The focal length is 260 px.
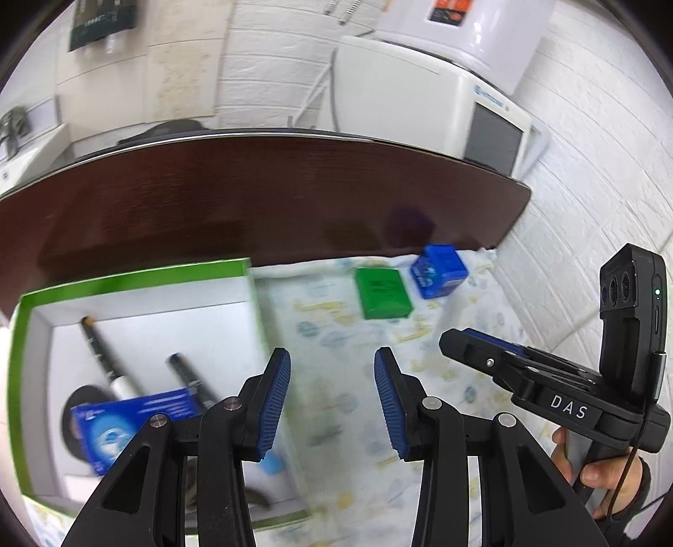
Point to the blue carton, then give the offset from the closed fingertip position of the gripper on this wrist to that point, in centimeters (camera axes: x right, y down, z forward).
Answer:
[135,415], offset (-16.7, 7.2, 1.8)

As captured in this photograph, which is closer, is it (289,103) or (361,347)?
(361,347)

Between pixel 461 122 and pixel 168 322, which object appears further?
pixel 461 122

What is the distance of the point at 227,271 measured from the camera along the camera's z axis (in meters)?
0.259

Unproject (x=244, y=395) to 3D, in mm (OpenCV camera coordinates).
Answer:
(-31, 37, 80)

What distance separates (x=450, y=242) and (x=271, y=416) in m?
0.434

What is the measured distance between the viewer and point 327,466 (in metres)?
0.200

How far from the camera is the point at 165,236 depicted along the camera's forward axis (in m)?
0.217

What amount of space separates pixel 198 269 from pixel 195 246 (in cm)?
3.0

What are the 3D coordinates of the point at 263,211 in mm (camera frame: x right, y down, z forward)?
(-74, -79, 255)

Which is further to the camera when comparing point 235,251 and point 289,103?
point 289,103

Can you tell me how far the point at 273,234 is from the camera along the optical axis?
0.286 m

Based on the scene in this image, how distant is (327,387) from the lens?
0.249 meters

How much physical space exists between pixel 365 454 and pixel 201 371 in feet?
0.589

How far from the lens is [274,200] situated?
0.248 meters

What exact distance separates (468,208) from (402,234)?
12.1 centimetres

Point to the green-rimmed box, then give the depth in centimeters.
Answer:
(139, 274), 20.1 centimeters

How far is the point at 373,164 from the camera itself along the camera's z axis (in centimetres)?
25.6

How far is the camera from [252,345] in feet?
0.823
